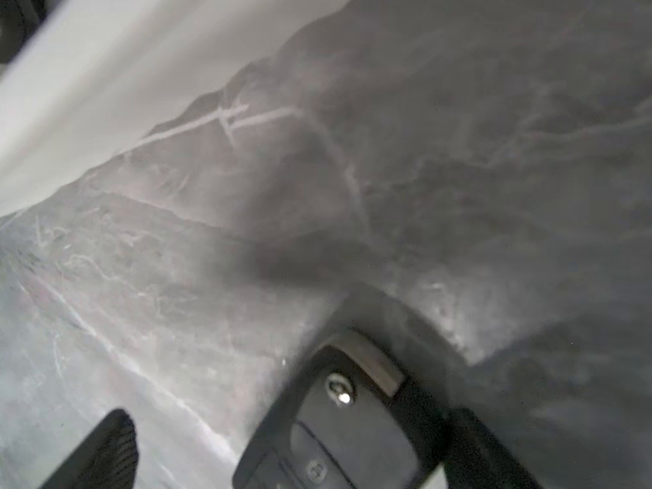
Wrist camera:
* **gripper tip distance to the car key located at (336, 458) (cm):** 1.3
